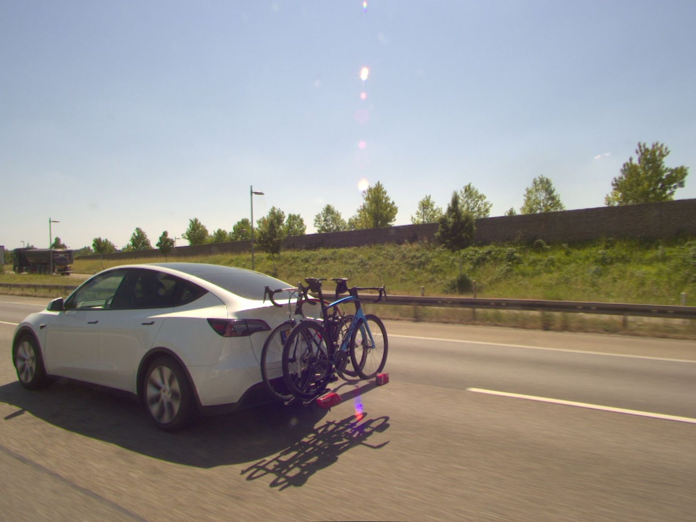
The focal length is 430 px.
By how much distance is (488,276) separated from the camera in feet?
93.4

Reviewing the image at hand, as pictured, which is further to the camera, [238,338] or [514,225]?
[514,225]

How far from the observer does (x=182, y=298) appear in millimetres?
4437

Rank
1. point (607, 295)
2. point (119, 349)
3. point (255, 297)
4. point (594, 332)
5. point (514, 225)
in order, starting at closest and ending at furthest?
point (255, 297), point (119, 349), point (594, 332), point (607, 295), point (514, 225)

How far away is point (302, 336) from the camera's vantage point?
375 centimetres

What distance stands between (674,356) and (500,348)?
3.11 metres

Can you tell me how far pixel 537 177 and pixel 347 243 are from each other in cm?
2804

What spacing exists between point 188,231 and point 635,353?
66.1 metres

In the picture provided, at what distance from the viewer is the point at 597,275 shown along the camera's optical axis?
24.1 m

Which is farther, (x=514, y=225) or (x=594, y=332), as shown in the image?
(x=514, y=225)

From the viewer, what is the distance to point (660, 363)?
7.22m

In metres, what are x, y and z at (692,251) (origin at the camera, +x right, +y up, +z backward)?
(18.20, 0.47, -22.21)

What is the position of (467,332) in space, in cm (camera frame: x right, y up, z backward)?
(307, -178, -1088)

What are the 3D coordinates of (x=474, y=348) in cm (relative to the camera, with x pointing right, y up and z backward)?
(260, -172, -868)

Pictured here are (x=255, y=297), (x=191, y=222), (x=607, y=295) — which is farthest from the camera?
(x=191, y=222)

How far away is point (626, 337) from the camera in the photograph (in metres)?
10.2

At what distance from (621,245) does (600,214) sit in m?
2.54

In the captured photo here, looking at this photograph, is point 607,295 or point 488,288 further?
point 488,288

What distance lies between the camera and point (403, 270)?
109 ft

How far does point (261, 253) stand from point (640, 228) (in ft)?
119

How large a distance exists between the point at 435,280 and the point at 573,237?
31.1 ft

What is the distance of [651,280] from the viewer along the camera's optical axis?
22.0 meters

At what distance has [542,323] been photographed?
38.4 ft
